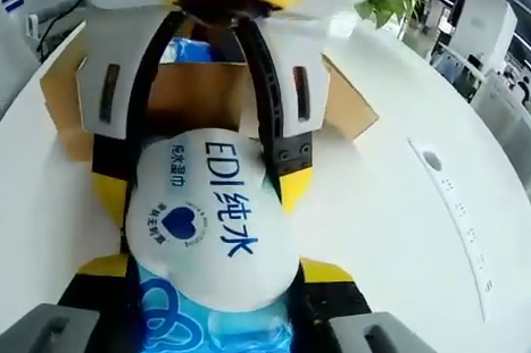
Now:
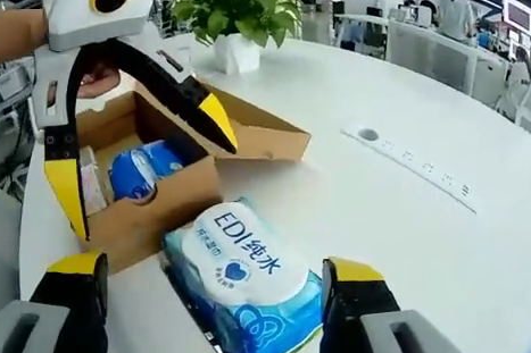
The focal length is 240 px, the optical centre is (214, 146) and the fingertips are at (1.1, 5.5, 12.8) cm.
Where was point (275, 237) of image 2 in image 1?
[273, 209]
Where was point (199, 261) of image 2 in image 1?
[145, 181]
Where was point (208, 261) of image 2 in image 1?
[157, 188]
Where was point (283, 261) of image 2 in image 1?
[260, 250]
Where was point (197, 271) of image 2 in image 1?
[134, 192]
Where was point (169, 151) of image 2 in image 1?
[207, 53]
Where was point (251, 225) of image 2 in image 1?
[250, 174]
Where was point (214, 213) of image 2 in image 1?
[211, 137]
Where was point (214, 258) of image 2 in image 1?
[168, 187]
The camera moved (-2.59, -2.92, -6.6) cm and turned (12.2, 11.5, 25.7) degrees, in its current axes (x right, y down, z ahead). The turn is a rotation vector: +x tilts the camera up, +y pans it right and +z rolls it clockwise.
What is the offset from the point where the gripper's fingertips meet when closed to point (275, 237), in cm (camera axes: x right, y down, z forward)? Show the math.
Same point in image 1: (273, 209)
Lens distortion: too large to triangulate
Depth by eye ≈ 17.6 cm
Right of the camera ≈ 4.8 cm
Down from the camera ≈ 7.2 cm
From the fingertips = (right, down, depth) - fingertips = (4.8, 7.2, 17.6) - (1.1, 5.5, 12.8) = (3.7, 1.7, 4.8) cm
If I closed now, would that point be between the fingertips? no
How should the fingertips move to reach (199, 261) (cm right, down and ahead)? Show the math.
Same point in image 1: (145, 181)
Lens distortion: small
With the camera's turn undone = (145, 181) rotated by (-12.2, -11.5, -25.7) degrees = (122, 282)
Shift in x = 122 - 199 = -77 px
Pixels from centre = 122 - 214 = -92 px
Depth = (focal length × move right - pixels from centre × move ahead) / shift = (240 × (-2.59) - (-92) × (-6.6)) / (-77) = (-621.6 - 607.2) / (-77) = -1228.8 / (-77) = 16.0 cm
Right of the camera ≈ -1.1 cm
Down from the camera ≈ 8.3 cm
From the fingertips = (right, down, depth) - fingertips = (-1.1, 8.3, 16.0) - (1.1, 5.5, 12.8) = (-2.2, 2.8, 3.2) cm
If I closed now, would that point be between the fingertips? no
